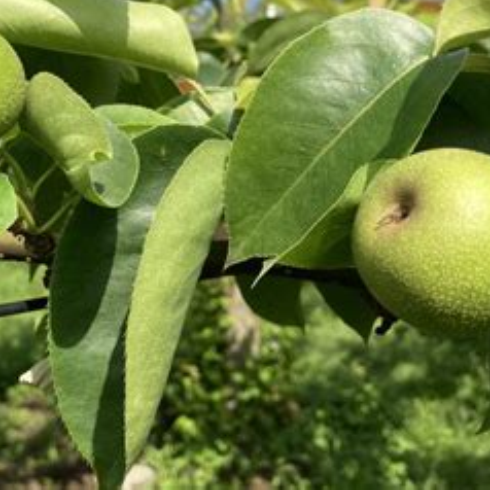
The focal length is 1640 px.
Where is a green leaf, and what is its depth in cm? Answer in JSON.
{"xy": [167, 285], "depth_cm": 45.2}
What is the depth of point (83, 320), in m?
0.477
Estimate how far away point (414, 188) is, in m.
0.434
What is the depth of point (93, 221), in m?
0.488
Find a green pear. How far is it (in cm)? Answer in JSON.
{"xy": [449, 241], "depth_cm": 42.8}
